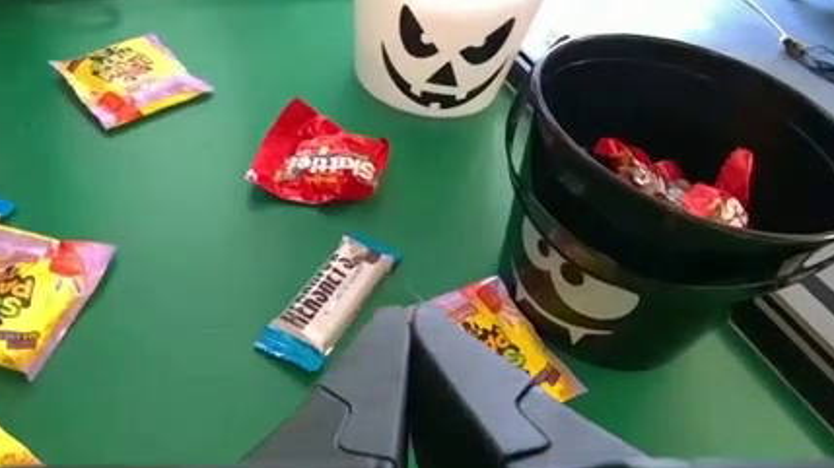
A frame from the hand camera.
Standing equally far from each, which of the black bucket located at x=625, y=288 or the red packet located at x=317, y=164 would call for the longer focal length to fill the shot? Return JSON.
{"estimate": "the red packet"}
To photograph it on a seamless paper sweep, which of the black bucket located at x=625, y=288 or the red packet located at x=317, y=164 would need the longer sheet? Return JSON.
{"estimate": "the black bucket"}
